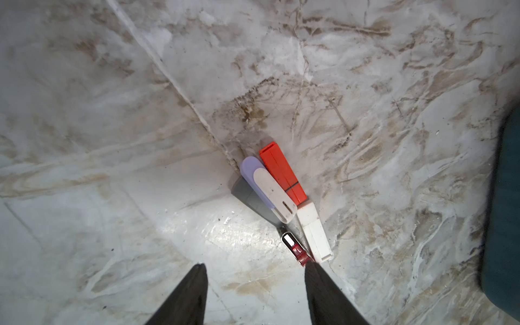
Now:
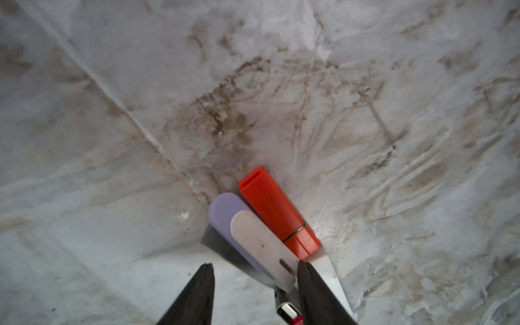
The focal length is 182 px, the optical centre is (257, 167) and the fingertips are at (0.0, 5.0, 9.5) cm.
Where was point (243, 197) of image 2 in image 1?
[261, 160]
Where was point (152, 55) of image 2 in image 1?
[210, 71]
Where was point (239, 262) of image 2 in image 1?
[255, 207]
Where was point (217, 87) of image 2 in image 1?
[247, 92]
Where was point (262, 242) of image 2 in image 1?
[272, 188]
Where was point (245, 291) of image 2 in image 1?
[257, 233]
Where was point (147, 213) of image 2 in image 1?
[194, 172]
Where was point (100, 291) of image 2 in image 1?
[151, 234]
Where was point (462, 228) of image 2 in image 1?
[394, 189]
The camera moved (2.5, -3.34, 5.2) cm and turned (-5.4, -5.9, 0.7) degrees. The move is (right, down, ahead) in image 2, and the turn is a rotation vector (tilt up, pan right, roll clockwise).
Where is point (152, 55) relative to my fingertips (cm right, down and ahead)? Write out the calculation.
Match in image 1: (210, 71)
Lens distortion: small
With the camera's turn undone = (210, 71) rotated by (5.4, 5.9, -0.7) degrees = (226, 51)
Shift in x = 226 - 152 = 74 px
Pixels from centre = 226 - 257 = -31 px
Depth = (focal length × move right - pixels from centre × move ahead) / shift = (182 × 2.5 - (-31) × 5.2) / 74 = (455 - (-161.2)) / 74 = 616.2 / 74 = 8.3 cm
Right of the camera ≈ -4.8 cm
Down from the camera ≈ -4.8 cm
From the fingertips = (right, down, depth) - fingertips = (-4.8, -4.8, 8.3) - (0.0, 5.0, 9.5) = (-4.8, -9.8, -1.2) cm
Between the fingers? no
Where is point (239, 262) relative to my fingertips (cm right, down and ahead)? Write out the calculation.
Match in image 1: (255, 207)
Lens distortion: small
With the camera's turn undone = (255, 207) rotated by (5.4, 5.9, -0.7) degrees = (274, 189)
Shift in y = 189 - 262 = -73 px
Pixels from centre = 189 - 167 = 22 px
Depth = (focal length × move down - pixels from centre × move ahead) / shift = (182 × (-3.34) - 22 × 5.2) / (-73) = (-607.88 - 114.4) / (-73) = -722.28 / (-73) = 9.9 cm
Right of the camera ≈ -1.0 cm
Down from the camera ≈ 4.8 cm
From the fingertips = (right, down, depth) - fingertips = (-1.0, 4.8, 9.9) - (0.0, 5.0, 9.5) = (-1.0, -0.2, 0.4) cm
Between the fingers? yes
